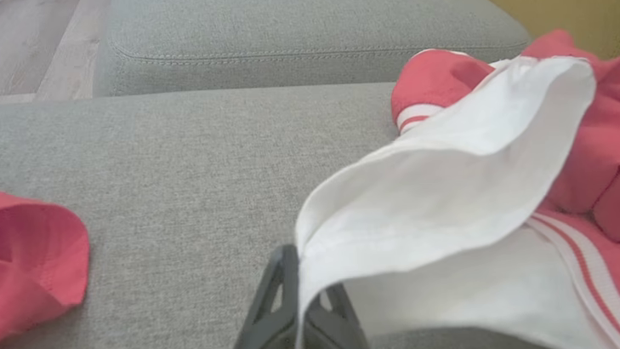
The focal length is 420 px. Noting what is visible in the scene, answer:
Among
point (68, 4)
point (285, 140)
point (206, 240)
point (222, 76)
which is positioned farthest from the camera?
point (68, 4)

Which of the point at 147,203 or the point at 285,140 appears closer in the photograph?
the point at 147,203

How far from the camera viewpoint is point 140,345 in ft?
0.432

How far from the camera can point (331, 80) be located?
0.475 meters

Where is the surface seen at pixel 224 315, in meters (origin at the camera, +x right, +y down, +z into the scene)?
(-0.030, 0.050, 0.143)

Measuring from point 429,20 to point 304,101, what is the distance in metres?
0.306

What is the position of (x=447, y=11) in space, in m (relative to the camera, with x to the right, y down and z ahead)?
(0.171, -0.201, 0.543)

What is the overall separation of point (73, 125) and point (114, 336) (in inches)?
6.72

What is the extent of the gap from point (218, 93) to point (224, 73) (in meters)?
0.145

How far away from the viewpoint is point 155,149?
9.05 inches

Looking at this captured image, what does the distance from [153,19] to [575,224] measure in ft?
1.495

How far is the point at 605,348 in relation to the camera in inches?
4.39

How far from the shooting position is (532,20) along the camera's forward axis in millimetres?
623

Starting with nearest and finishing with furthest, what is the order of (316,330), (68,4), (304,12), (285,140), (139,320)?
(316,330) < (139,320) < (285,140) < (304,12) < (68,4)

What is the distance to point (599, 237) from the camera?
14.6cm

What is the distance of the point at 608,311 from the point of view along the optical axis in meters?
0.120

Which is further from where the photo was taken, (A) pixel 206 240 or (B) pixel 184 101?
(B) pixel 184 101

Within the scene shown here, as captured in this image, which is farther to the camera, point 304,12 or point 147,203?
point 304,12

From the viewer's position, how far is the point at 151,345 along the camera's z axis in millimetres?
132

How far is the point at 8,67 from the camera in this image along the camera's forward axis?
1.115 m

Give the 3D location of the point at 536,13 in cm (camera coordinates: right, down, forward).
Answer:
(31.8, -22.6, 61.4)

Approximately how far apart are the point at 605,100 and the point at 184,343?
17.8 cm

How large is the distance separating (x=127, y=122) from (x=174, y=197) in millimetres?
94
